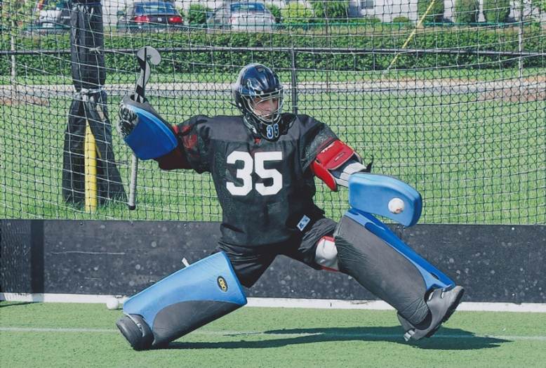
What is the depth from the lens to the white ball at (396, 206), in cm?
878.9
